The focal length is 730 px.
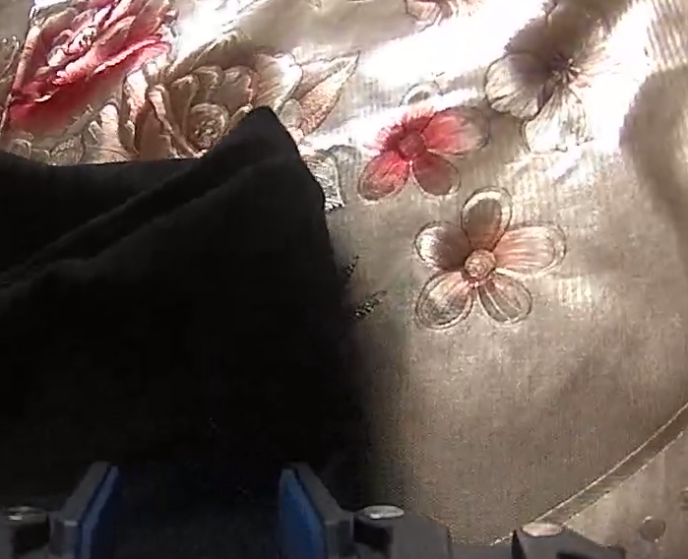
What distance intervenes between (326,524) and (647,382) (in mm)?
92

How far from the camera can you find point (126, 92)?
285mm

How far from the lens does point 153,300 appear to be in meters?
0.177

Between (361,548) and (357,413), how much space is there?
80mm

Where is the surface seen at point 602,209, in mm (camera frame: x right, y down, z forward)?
(67, -18, 178)

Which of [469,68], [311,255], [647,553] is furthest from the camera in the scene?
[469,68]

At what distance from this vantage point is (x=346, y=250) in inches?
8.19

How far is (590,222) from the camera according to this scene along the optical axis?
0.178 m

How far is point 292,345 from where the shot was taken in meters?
0.170

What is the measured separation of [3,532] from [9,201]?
18.3 centimetres

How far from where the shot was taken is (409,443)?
17.3cm

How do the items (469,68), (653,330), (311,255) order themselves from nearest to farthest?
(653,330) → (311,255) → (469,68)

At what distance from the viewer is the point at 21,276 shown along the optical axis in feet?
0.619

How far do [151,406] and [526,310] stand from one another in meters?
0.093

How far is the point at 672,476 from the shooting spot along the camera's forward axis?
0.467ft

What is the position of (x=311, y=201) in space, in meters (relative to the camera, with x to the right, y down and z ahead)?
(-0.008, -0.020, 0.189)

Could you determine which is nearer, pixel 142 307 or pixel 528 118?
pixel 142 307

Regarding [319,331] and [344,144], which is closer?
[319,331]

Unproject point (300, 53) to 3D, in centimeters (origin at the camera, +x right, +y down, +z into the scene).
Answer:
(-1.4, -8.2, 25.7)

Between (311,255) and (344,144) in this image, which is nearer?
(311,255)

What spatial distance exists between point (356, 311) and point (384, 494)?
0.169 ft

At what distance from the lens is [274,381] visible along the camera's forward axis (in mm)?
163

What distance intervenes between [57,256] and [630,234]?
15.1 cm
